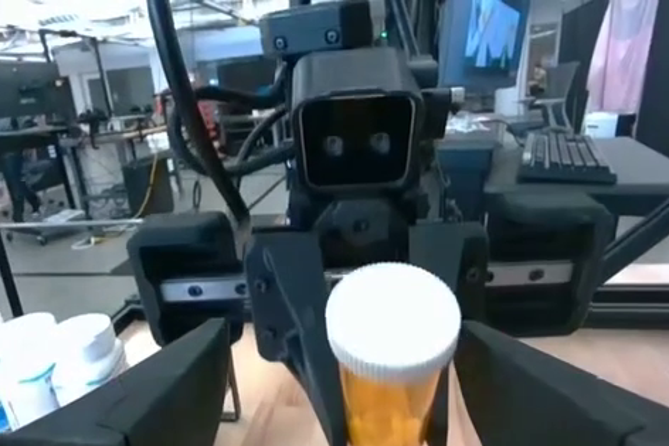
[request] If the box drawn around the white bottle at (x=91, y=361) is expanded until it covers the white cap at (x=393, y=313) too, which vertical edge of the box stays where it was, the right or left one?
[reply] left
[request] Always grabbing the rightmost remaining item in view, which of the white cap at (x=393, y=313) or the white bottle at (x=91, y=361) gets picked second?
[reply] the white bottle
[request] Which would a lidar pulse from the camera bounce back from later: the white bottle at (x=91, y=361) or the white cap at (x=393, y=313)?
[reply] the white bottle
